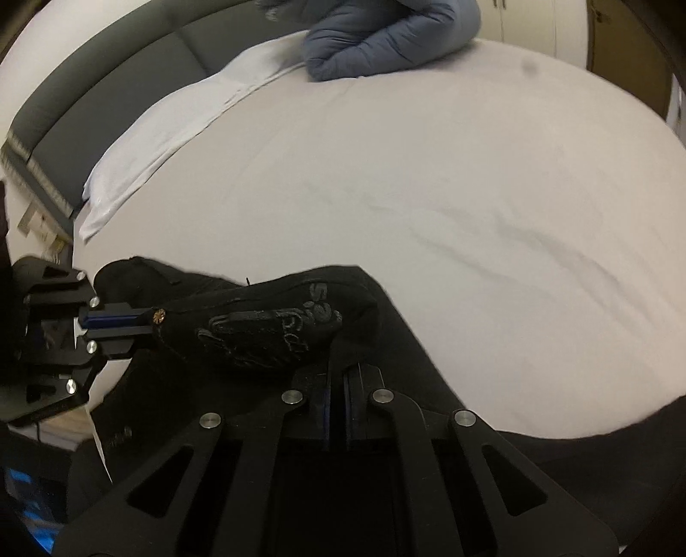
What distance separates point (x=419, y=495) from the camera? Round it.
4 centimeters
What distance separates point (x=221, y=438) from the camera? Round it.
6 centimeters
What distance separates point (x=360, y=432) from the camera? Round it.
7 centimeters
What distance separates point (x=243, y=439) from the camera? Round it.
6 centimeters
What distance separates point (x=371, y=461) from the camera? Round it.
7 centimeters
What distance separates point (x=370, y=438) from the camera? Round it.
7 centimeters
